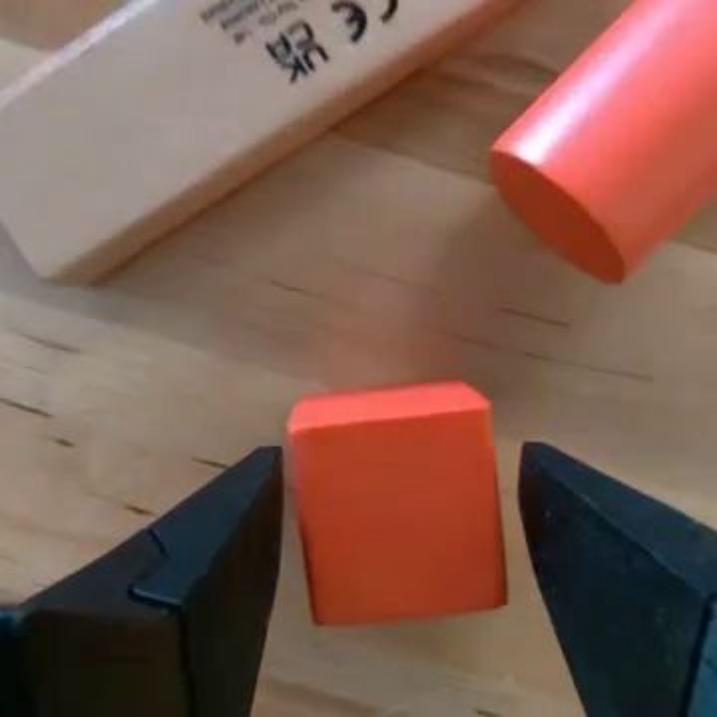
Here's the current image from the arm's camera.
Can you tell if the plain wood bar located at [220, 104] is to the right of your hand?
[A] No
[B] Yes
[A]
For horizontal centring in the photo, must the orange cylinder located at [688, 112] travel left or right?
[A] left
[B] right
[A]
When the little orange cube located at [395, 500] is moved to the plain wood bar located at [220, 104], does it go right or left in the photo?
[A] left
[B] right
[A]
